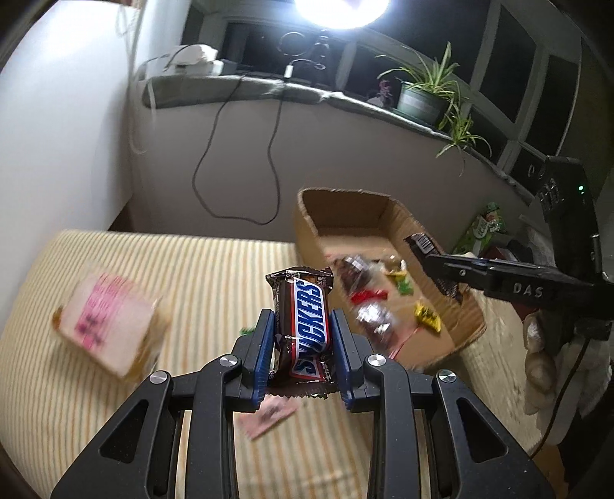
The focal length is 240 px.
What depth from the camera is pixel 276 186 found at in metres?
0.587

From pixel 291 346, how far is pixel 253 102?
51.0 cm

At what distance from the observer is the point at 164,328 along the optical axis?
0.608 feet

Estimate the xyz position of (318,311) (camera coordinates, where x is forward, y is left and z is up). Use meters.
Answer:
(0.116, -0.008, -0.028)

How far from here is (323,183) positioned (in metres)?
0.599

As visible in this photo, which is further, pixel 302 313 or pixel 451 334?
pixel 451 334

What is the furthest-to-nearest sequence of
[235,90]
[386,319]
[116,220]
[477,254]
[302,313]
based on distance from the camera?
[477,254] → [116,220] → [235,90] → [386,319] → [302,313]

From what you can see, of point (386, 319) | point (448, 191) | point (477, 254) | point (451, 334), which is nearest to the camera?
point (386, 319)

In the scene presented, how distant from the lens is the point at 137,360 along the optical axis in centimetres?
14.0

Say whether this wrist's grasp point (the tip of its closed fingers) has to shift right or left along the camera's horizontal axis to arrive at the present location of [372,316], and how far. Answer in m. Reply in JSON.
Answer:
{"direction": "right", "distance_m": 0.065}

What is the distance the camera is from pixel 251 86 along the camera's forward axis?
0.406 m

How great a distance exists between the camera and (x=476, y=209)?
72.8 cm

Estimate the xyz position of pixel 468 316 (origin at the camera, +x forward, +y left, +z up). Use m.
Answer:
(0.228, -0.203, -0.075)

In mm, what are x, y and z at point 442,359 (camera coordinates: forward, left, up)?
(162, -121, -90)

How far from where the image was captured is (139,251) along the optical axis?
0.244 meters

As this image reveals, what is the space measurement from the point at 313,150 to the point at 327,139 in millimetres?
45

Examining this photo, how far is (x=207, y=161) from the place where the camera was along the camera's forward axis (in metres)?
0.500

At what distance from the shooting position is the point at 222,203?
0.586 metres

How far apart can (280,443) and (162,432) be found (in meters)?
0.142

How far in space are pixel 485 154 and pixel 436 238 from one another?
1306 millimetres

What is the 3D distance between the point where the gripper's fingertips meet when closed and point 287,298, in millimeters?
19

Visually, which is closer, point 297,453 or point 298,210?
point 297,453

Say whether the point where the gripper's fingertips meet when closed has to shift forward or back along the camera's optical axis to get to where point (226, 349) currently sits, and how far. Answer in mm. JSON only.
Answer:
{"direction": "forward", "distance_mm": 63}

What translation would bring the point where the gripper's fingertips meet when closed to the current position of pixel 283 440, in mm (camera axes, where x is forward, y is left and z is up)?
(15, 15, -114)

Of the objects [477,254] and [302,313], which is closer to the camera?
[302,313]

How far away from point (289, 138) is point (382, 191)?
0.305 metres

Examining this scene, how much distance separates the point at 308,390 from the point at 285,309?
0.041 metres
